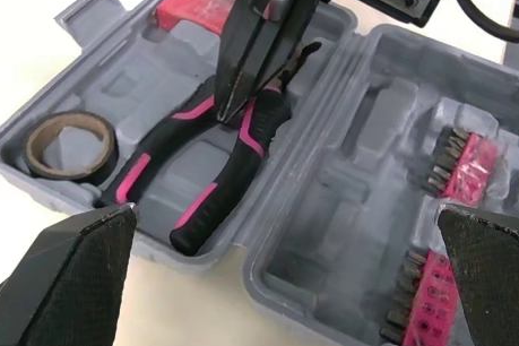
(1) If the robot picked up the tape roll, which horizontal direction would it need to carry it to reach the tool case at (330,216)?
Solution: right
(2) Is the tape roll too wide to fit between gripper fingers opened all the way to 2.9 cm?
Solution: Yes.
